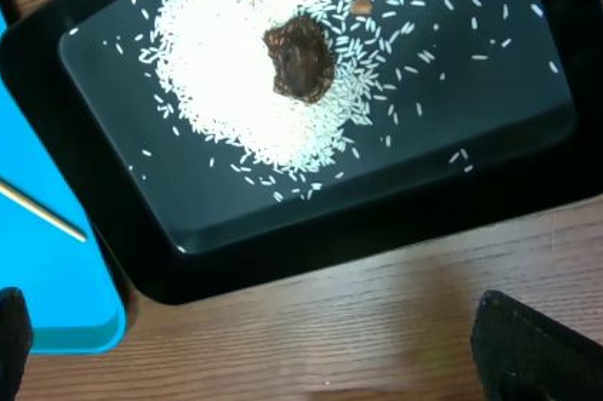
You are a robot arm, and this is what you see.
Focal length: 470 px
| TCP approach distance the shallow black rectangular tray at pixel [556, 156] | 13.8 cm |
| hand lateral shift for the shallow black rectangular tray | right 15.4 cm |
